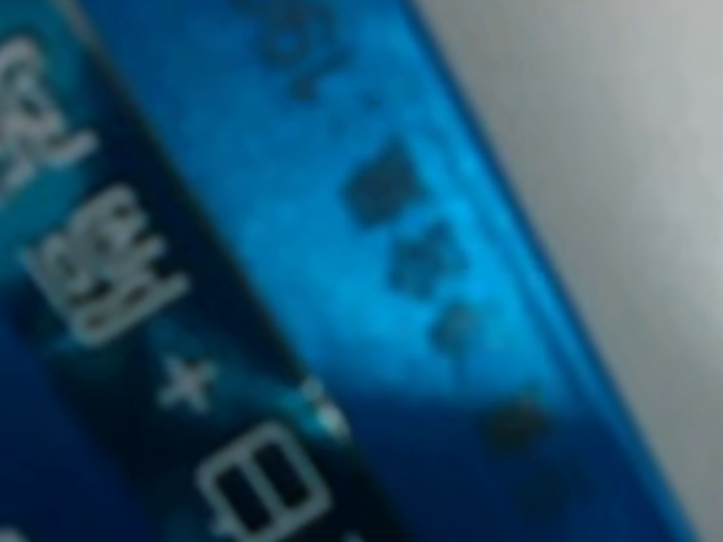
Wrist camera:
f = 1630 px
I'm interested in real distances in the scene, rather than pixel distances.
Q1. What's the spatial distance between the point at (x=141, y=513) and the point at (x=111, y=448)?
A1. 0.3cm

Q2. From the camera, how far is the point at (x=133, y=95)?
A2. 6.9cm

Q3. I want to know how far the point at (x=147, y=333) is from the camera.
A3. 7.1cm

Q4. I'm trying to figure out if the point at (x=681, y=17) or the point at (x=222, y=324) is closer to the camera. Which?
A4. the point at (x=222, y=324)

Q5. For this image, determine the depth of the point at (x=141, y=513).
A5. 7.3cm

